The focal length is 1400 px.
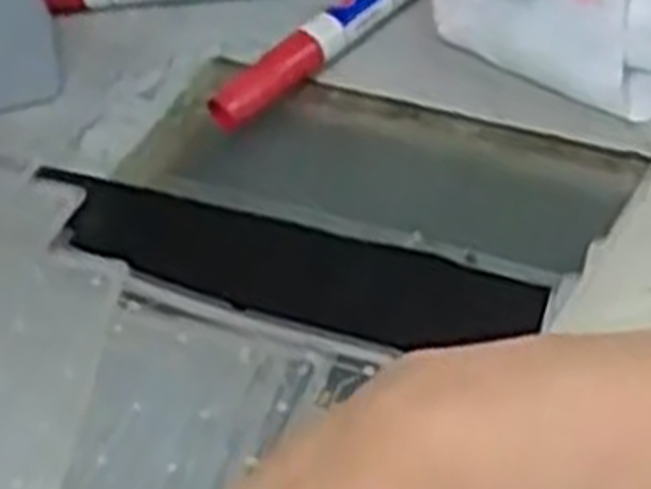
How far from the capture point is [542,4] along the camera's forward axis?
47.5cm

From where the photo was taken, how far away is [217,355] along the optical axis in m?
0.399

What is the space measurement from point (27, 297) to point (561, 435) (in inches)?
8.11

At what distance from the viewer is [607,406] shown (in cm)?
25.2

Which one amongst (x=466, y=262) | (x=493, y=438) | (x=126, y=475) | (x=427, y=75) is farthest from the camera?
(x=427, y=75)

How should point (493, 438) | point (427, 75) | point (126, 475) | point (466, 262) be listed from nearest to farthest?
point (493, 438), point (126, 475), point (466, 262), point (427, 75)

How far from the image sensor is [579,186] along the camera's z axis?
1.405ft

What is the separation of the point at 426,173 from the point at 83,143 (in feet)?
0.405

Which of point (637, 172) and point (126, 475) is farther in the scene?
point (637, 172)

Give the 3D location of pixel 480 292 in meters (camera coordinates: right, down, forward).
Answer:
(0.045, 0.014, 0.408)

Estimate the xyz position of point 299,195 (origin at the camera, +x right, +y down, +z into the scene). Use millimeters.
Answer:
(-8, -16, 447)

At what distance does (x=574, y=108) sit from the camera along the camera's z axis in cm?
45.8

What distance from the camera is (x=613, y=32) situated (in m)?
0.461

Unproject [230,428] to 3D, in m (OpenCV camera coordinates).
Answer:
(-0.025, 0.049, 0.378)

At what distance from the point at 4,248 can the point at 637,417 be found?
0.235m

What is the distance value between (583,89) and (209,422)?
0.174 meters

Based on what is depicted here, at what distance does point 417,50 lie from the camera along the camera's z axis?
49.3 cm

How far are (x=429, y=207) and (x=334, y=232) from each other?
0.031 metres

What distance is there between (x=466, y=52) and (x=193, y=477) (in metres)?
0.192

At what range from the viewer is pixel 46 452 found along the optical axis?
0.376 m

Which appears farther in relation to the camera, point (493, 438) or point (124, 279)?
point (124, 279)

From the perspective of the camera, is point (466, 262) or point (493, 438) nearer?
point (493, 438)

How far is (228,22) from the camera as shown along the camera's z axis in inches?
20.52
